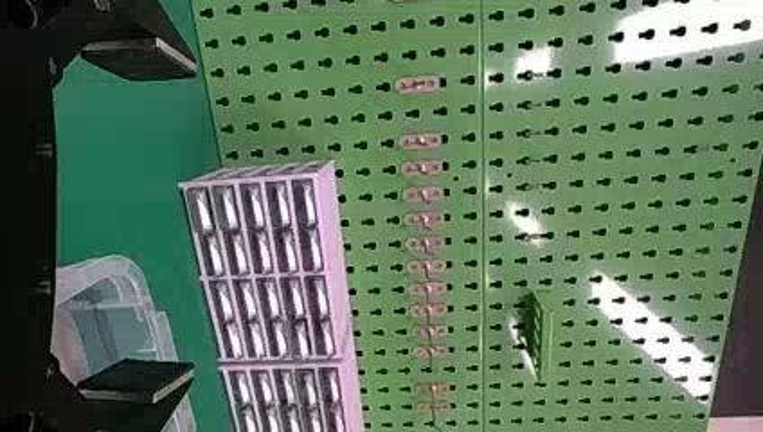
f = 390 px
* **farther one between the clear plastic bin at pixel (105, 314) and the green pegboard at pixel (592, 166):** the green pegboard
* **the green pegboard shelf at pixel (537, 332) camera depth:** 0.757 metres
